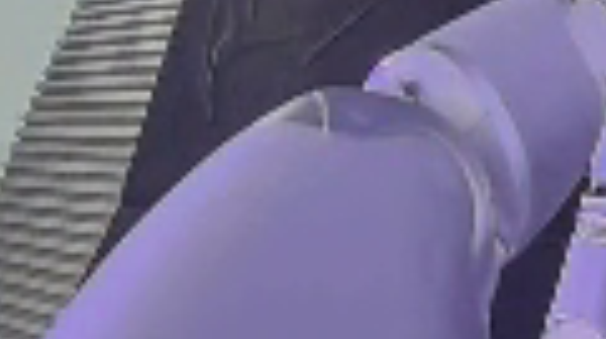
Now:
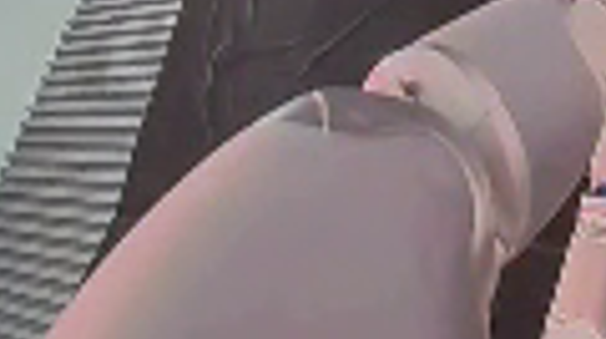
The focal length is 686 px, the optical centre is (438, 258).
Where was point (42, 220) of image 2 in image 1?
[45, 213]
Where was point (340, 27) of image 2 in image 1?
[343, 19]
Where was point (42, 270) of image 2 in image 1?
[47, 264]
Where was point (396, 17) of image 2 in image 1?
[398, 10]
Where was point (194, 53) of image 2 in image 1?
[196, 46]
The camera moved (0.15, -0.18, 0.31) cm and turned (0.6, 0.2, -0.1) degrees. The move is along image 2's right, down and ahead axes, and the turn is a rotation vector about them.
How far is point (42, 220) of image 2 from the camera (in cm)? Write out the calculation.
In image 1: (45, 213)
Lens distortion: too large to triangulate
Depth ≈ 110.7 cm
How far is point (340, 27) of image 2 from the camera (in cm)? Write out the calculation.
In image 1: (343, 19)
Lens distortion: too large to triangulate
Depth ≈ 103.6 cm
